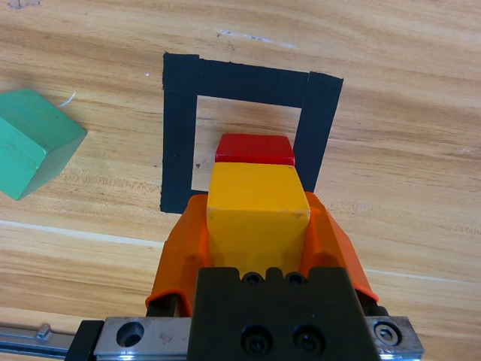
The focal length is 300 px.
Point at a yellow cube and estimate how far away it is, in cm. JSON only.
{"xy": [258, 206], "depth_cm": 11.3}
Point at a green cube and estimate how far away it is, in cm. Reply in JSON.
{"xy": [40, 138], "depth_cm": 15.2}
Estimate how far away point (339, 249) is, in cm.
10.2
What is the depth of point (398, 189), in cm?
19.4
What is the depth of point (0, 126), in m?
0.144
